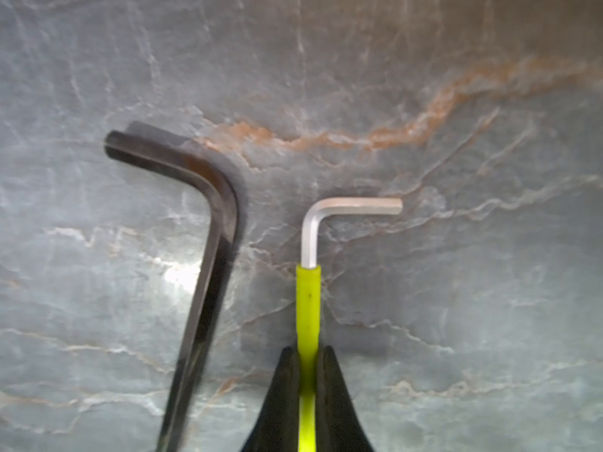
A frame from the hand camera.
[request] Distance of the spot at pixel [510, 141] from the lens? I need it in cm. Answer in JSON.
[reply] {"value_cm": 8.2}
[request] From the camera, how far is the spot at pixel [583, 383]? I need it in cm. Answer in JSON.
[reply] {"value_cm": 10.4}
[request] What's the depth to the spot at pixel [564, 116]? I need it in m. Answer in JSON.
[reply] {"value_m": 0.081}
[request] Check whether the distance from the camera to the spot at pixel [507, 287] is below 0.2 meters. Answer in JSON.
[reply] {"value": true}
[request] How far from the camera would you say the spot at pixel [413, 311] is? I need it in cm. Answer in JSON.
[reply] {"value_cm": 9.4}
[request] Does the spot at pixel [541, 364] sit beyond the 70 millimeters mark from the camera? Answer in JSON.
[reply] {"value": true}
